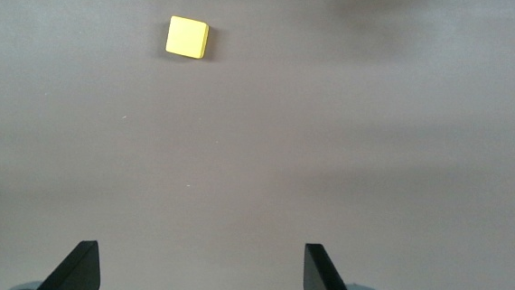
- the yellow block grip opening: 0.056 meters
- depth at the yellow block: 0.488 meters
